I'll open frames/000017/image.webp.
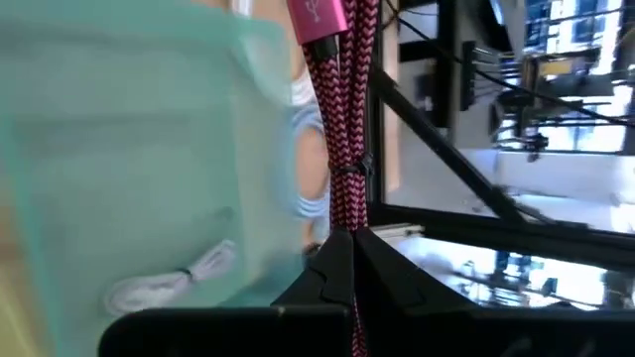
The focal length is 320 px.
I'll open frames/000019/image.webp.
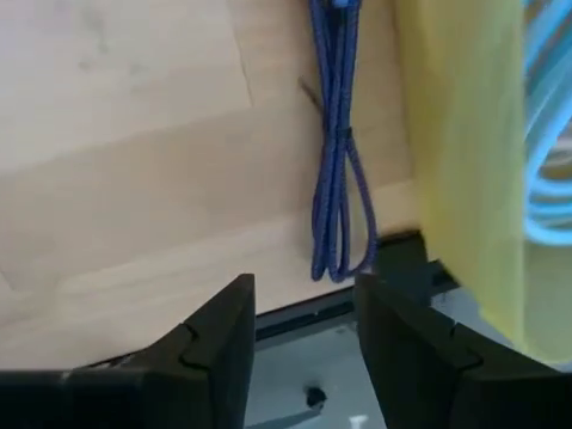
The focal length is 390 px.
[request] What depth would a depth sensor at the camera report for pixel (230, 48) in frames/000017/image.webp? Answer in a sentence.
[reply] Seen from the camera, pixel (230, 48) in frames/000017/image.webp lies at a depth of 29.0 cm.
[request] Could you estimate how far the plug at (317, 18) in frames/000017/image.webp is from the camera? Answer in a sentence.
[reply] The scene depth at the plug at (317, 18) in frames/000017/image.webp is 9.1 cm.
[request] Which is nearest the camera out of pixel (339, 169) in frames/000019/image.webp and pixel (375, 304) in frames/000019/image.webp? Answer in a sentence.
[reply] Of pixel (339, 169) in frames/000019/image.webp and pixel (375, 304) in frames/000019/image.webp, nearest the camera position is pixel (375, 304) in frames/000019/image.webp.
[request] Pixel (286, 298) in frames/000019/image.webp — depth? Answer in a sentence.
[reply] The distance from the camera to pixel (286, 298) in frames/000019/image.webp is 17.4 cm.
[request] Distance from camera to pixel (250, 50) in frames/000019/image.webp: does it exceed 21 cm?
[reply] no
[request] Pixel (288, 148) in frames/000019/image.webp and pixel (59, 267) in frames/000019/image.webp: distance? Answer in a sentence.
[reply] The 3D distance between pixel (288, 148) in frames/000019/image.webp and pixel (59, 267) in frames/000019/image.webp comes to 10.2 cm.
